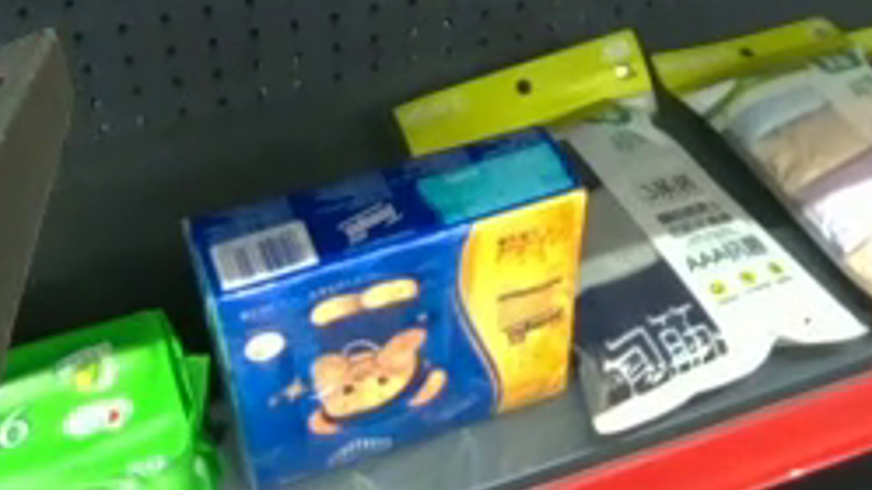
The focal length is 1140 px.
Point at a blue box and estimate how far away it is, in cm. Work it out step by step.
Position in the image: (383, 278)
Edges: (223, 355), (575, 261)
Size in the image = √((575 − 223)² + (355 − 261)²) = 364 px
True size ≈ 15.6 cm
Distance from the camera = focal length × true size ÷ size in the image = 1140 × 15.6 ÷ 364 = 48.9 cm
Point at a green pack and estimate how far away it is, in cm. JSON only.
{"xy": [96, 463], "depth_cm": 44.4}
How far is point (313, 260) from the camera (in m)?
0.451
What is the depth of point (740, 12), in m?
0.752
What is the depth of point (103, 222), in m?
0.670
